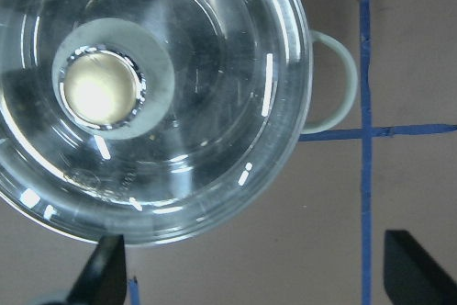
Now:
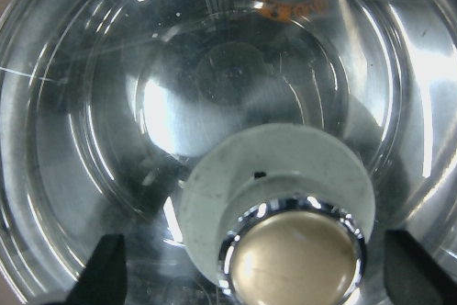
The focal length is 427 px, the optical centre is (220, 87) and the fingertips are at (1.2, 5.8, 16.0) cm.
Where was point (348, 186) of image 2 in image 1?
[156, 62]
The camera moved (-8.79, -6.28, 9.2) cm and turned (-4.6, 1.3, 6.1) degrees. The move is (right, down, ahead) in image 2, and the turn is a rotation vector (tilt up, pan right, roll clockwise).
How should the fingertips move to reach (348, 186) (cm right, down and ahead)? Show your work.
Same point in image 1: (156, 62)
Lens distortion: small
With the camera's turn undone = (156, 62) rotated by (4.6, -1.3, -6.1) degrees = (141, 35)
Parallax in x = 141 − 348 = -207 px
Pixels from centre = 141 − 220 = -79 px
Depth = (focal length × move right − pixels from centre × move ahead) ÷ parallax = (427 × (-8.79) − (-79) × 9.2) ÷ (-207) = (-3753.33 − (-726.8)) ÷ (-207) = -3026.53 ÷ (-207) = 14.6 cm
Right of the camera = (x − centre x) × depth ÷ focal length = (348 − 220) × 14.6 ÷ 427 = 4.4 cm
Down from the camera = (y − centre y) × depth ÷ focal length = (186 − 87) × 14.6 ÷ 427 = 3.4 cm
Offset = (right, down, depth) − fingertips = (4.4, 3.4, 14.6) − (1.2, 5.8, 16.0) = (3.2, -2.4, -1.4) cm
Between the fingers? no
